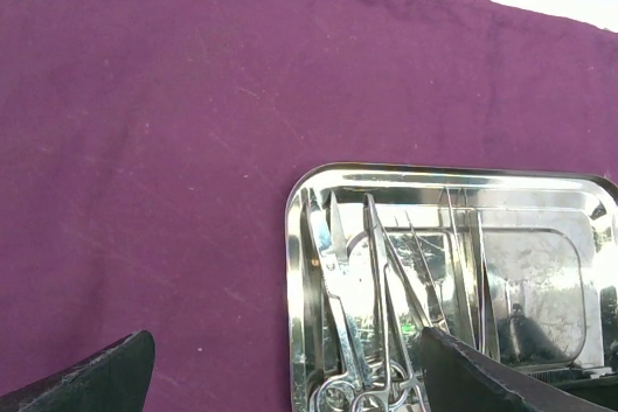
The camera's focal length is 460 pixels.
- tcp to the cloth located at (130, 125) along the approach axis, how far
Give it in cm. Digits only.
= 13.9
- The gripper must shift which way to line up with the cloth, left or right?
= left
